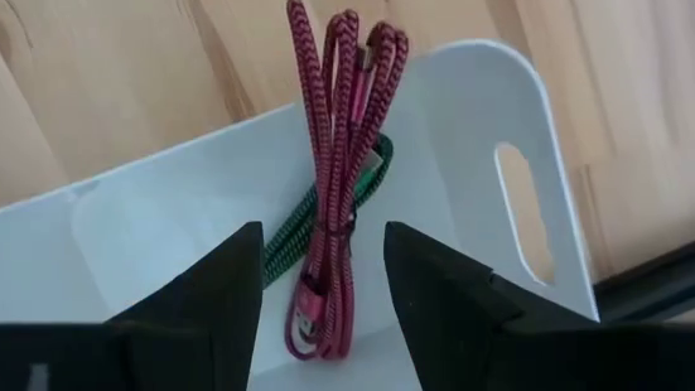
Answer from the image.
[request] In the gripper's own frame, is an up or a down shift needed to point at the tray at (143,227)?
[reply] Move down.
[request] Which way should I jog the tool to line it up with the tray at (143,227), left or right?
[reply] From what I can see, left.
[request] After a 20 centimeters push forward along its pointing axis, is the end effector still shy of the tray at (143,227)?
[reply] No.
